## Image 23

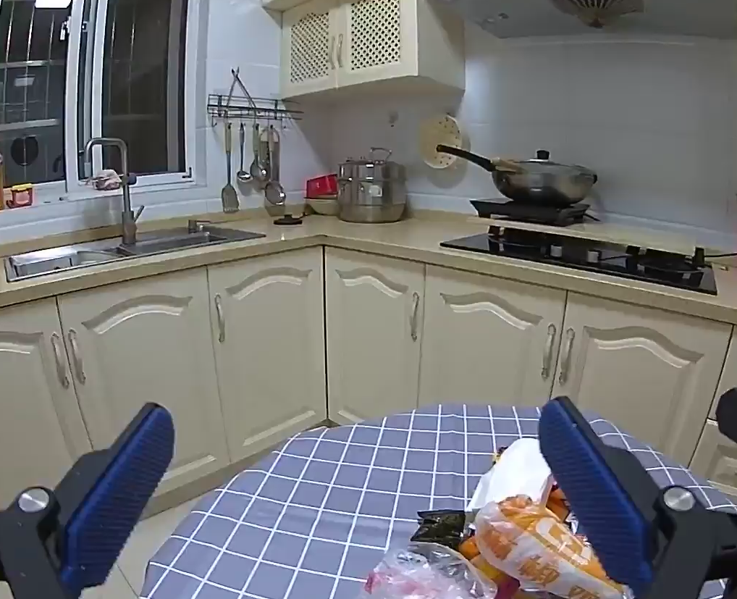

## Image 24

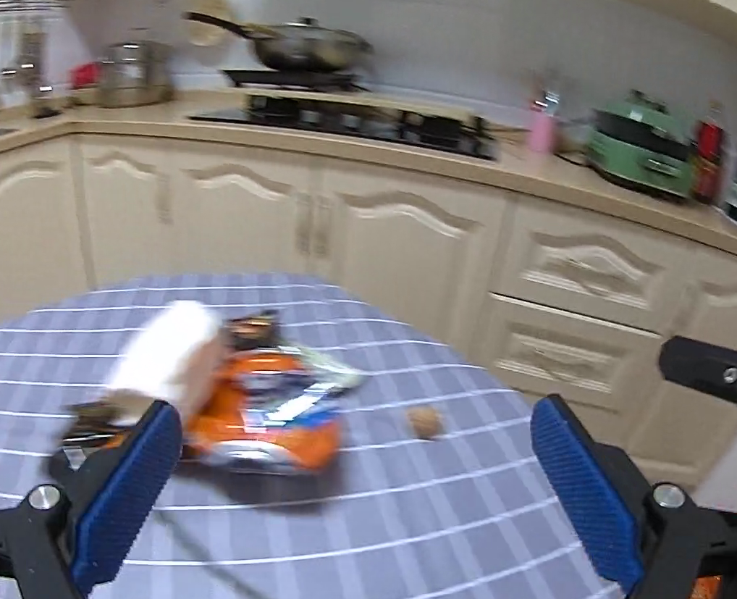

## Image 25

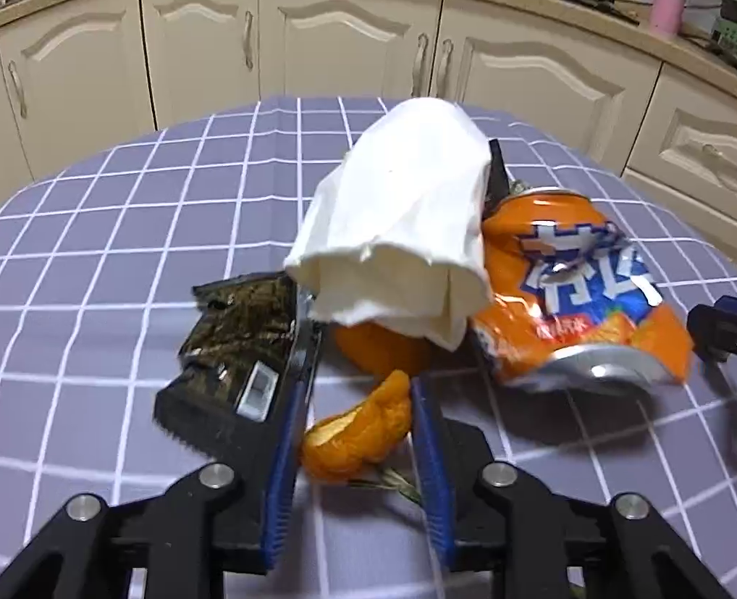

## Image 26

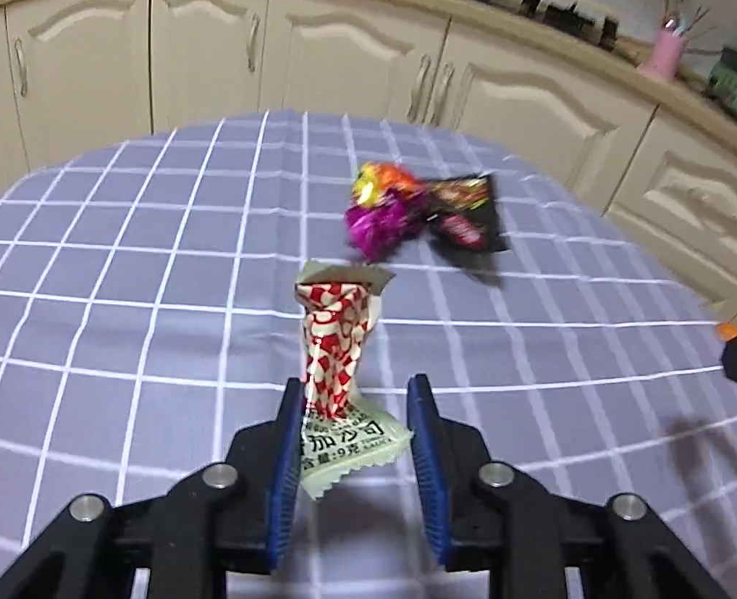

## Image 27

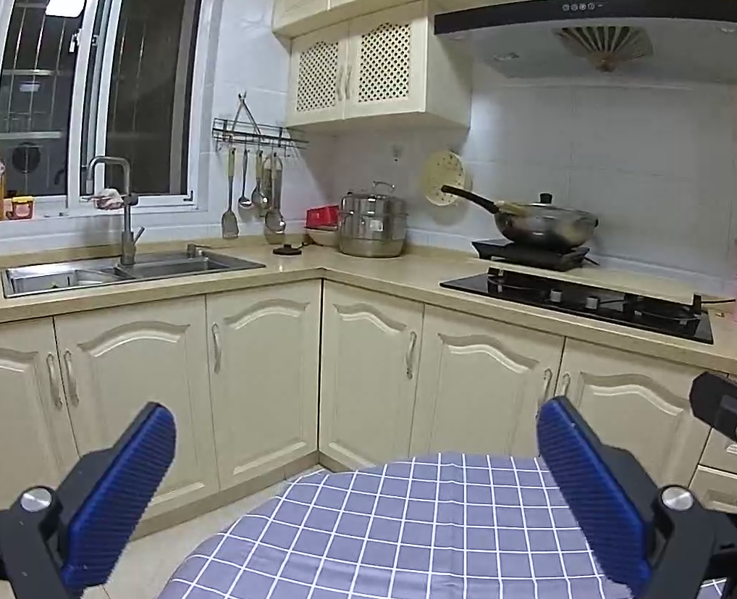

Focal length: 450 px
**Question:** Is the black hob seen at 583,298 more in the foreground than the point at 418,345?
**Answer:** yes

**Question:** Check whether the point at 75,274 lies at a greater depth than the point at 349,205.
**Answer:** no

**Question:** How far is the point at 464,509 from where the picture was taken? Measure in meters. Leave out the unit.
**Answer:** 0.5

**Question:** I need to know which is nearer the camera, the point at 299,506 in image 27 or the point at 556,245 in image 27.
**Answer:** point at 299,506 in image 27

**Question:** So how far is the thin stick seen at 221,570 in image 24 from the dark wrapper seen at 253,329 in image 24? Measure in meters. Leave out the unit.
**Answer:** 0.2

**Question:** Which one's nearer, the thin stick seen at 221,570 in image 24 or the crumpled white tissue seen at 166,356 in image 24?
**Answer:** thin stick

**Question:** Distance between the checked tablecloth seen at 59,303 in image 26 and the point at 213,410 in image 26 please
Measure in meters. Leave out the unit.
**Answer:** 0.1

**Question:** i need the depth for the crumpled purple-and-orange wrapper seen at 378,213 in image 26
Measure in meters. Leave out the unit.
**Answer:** 0.2

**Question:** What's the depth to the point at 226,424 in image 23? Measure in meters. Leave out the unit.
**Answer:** 1.3

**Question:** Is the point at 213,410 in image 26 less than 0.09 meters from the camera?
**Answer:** no

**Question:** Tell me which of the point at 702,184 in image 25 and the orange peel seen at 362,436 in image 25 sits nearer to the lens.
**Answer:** orange peel seen at 362,436 in image 25

